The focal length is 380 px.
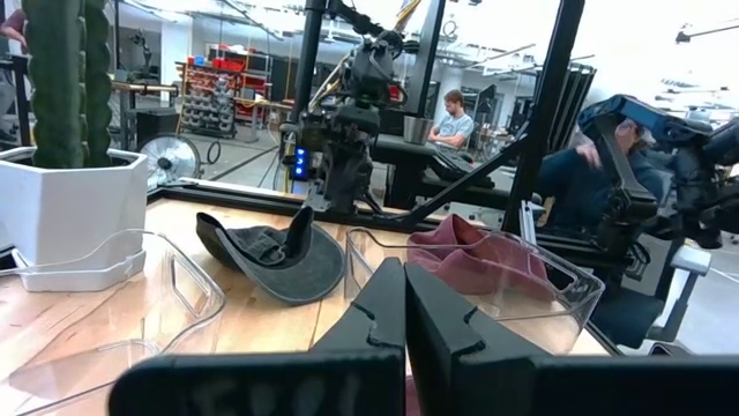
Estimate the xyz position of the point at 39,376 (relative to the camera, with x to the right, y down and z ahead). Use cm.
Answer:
(-24.2, 12.0, 27.0)

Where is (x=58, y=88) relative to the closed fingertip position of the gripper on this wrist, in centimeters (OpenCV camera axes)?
(-32.6, -14.2, 26.1)

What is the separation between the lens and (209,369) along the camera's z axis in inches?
1.40

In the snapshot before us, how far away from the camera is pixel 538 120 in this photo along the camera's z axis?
2.393ft

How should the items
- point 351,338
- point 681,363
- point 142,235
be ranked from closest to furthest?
point 681,363
point 351,338
point 142,235

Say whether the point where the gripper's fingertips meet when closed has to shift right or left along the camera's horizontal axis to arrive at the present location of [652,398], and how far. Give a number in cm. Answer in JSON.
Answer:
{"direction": "right", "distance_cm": 1.8}

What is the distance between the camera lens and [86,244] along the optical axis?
40.8 centimetres

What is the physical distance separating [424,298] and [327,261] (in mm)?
416

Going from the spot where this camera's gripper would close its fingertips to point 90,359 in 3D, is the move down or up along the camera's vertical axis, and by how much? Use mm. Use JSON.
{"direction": "down", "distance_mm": 96}

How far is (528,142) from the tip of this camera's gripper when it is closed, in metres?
0.718

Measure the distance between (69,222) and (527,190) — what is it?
73.7cm

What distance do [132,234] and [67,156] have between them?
108mm

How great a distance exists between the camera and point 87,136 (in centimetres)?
40.1

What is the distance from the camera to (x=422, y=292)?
8.4 centimetres

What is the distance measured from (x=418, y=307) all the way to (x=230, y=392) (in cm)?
5.1

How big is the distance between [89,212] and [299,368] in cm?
47.1

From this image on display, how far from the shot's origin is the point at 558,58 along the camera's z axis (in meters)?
0.699

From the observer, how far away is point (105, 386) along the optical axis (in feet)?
0.880

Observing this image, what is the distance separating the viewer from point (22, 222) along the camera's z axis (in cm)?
39.4

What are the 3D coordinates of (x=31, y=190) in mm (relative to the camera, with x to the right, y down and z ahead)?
(-339, -21, 368)

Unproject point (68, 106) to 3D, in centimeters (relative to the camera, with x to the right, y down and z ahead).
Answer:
(-31.3, -10.7, 38.0)

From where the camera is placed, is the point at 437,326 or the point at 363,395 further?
the point at 437,326

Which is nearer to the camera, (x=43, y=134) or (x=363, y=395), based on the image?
(x=363, y=395)

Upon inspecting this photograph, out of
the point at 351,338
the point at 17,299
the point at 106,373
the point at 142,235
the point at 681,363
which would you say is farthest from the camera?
the point at 142,235

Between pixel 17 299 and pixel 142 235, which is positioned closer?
pixel 17 299

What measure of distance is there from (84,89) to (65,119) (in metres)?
0.038

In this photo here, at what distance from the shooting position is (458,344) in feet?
0.203
